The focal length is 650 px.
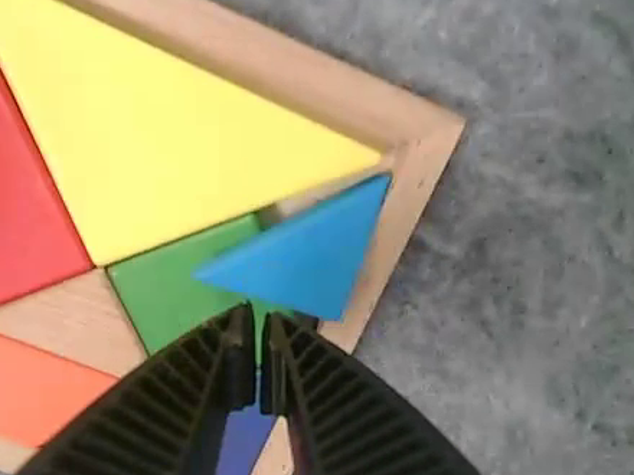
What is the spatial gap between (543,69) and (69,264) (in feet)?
0.377

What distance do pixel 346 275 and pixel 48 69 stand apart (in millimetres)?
78

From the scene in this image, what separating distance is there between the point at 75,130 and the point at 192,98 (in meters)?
0.026

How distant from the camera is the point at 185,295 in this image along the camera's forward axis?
0.491ft

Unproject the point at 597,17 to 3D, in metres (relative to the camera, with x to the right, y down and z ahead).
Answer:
(0.062, -0.049, 0.147)

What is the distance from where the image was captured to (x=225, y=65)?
0.449 feet

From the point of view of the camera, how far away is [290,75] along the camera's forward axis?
5.47 inches

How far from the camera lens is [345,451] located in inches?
3.63

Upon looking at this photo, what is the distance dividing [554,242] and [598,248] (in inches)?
0.44

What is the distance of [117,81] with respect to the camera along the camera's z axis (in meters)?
0.135

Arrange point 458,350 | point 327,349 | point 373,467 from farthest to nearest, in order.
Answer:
point 458,350
point 327,349
point 373,467

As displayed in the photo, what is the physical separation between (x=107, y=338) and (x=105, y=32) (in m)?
0.070

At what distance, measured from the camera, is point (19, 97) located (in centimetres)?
13.5

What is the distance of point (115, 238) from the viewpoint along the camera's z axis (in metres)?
0.145

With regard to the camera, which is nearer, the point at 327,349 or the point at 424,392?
the point at 327,349

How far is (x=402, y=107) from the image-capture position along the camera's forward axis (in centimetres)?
14.2

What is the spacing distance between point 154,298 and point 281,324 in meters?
0.042

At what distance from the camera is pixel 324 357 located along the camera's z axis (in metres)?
0.111

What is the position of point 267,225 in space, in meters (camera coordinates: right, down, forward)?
(-0.011, -0.003, 0.150)

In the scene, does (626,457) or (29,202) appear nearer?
(29,202)

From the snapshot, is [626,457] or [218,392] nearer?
[218,392]

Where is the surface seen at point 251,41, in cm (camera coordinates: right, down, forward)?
(-1.4, -4.1, 13.6)

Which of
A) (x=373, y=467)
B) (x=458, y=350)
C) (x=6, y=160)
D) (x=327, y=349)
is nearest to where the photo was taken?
(x=373, y=467)
